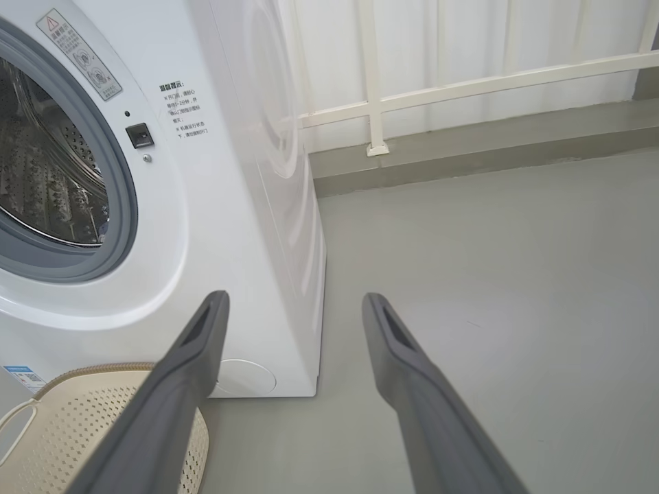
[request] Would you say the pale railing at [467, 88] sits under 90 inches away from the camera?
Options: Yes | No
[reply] Yes
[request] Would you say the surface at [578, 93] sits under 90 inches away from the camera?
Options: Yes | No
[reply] Yes
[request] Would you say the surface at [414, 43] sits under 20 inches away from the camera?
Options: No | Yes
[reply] No
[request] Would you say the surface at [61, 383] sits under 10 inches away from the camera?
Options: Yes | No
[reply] No
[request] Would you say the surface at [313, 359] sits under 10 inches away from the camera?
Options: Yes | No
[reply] No
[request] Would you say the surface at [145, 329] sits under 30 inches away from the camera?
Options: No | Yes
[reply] Yes
